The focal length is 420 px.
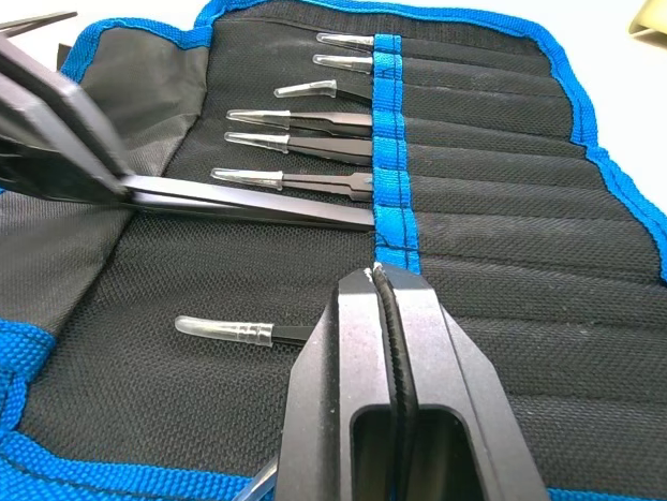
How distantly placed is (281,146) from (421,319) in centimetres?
10.7

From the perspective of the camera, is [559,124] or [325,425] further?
[559,124]

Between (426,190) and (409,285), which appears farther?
(426,190)

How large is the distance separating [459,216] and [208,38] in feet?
0.490

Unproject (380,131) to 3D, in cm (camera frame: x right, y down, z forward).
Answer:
(1.8, -4.6, 16.3)

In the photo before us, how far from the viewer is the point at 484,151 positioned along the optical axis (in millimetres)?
175

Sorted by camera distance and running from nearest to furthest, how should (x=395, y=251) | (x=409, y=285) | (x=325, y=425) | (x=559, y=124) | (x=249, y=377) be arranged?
1. (x=325, y=425)
2. (x=409, y=285)
3. (x=249, y=377)
4. (x=395, y=251)
5. (x=559, y=124)

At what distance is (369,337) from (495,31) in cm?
22.2

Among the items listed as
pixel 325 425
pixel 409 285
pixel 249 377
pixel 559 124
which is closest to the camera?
pixel 325 425

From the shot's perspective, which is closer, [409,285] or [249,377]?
[409,285]

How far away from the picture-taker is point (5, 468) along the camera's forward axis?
91 mm

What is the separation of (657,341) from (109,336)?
143 mm

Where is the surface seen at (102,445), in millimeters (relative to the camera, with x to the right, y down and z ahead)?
(-50, 43, 91)

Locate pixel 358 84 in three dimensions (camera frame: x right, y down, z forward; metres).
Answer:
(0.011, -0.074, 0.187)

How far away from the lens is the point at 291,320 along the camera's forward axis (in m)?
0.112

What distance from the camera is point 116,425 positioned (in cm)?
9.4

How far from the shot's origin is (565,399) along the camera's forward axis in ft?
0.324

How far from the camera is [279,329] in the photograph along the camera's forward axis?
107 mm

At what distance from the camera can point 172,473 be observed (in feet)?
0.286

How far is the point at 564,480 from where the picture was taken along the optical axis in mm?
89

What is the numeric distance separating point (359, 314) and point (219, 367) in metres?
0.049

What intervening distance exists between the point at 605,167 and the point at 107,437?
0.187m

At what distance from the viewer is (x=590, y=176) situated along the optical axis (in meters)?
0.159
